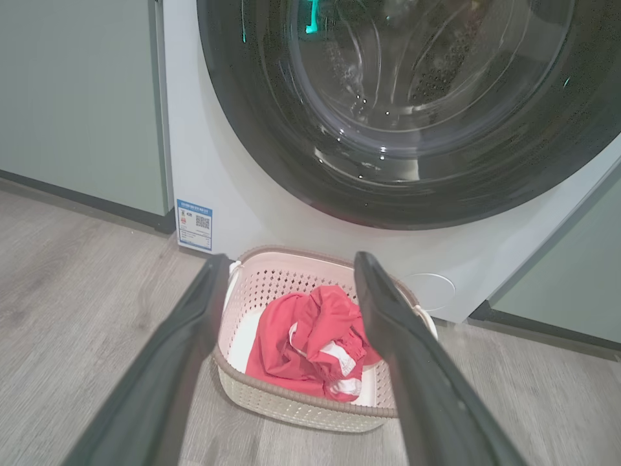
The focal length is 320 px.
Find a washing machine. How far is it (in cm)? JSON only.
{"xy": [403, 130], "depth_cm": 45.1}
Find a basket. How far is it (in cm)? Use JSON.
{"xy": [273, 272], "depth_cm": 55.9}
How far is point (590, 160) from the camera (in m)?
0.358
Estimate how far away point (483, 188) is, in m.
0.411
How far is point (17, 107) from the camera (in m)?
0.523
